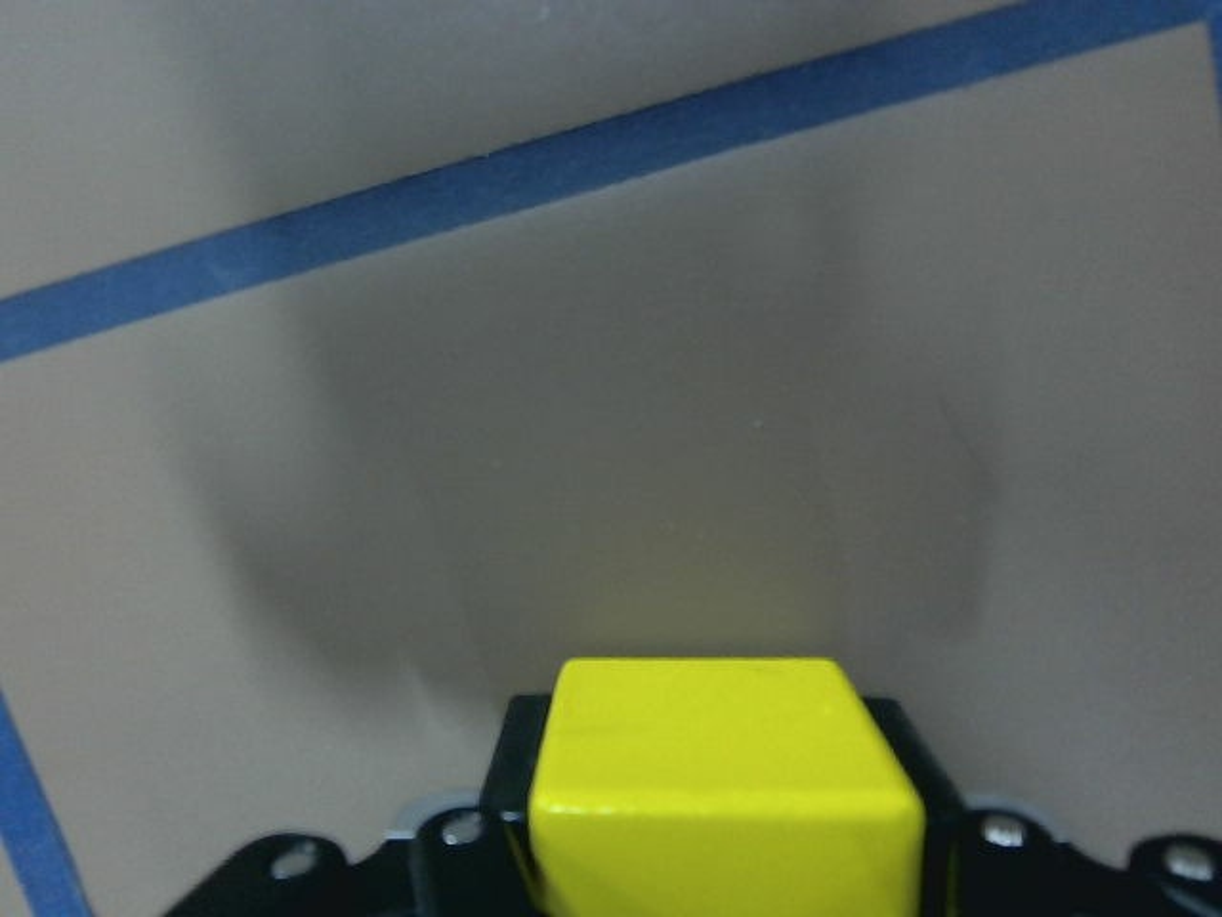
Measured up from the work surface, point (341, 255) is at 0.00 metres.
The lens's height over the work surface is 0.15 metres.
